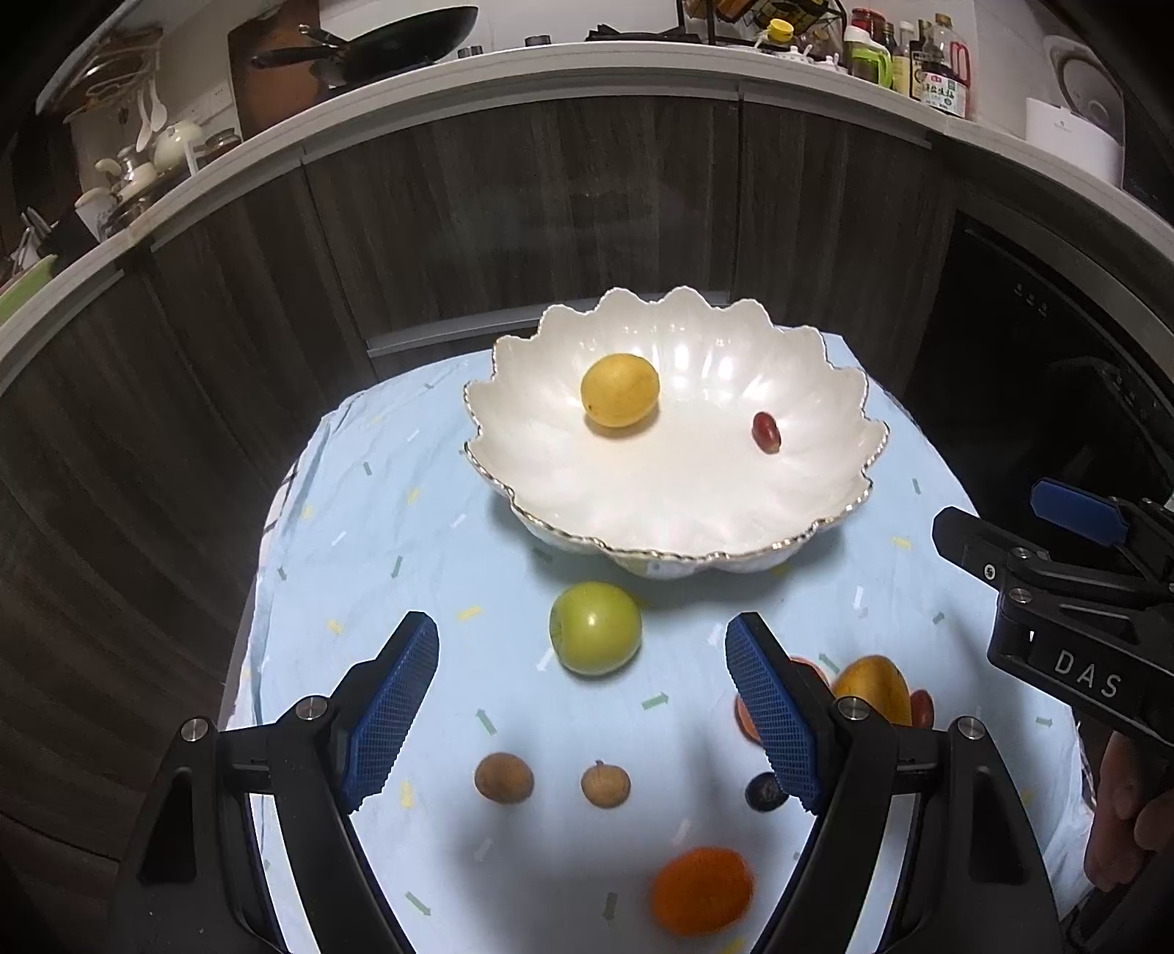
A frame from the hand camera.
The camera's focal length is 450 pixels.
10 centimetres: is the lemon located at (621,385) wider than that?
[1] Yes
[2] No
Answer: [2]
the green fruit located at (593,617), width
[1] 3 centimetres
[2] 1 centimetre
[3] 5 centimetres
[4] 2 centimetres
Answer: [3]
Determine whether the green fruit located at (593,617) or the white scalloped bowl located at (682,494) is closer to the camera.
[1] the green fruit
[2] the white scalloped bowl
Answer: [1]
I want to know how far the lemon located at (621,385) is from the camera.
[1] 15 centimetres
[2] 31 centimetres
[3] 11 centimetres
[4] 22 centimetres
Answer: [2]
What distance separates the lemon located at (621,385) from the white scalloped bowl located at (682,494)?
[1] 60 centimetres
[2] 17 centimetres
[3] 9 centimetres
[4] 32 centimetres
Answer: [3]
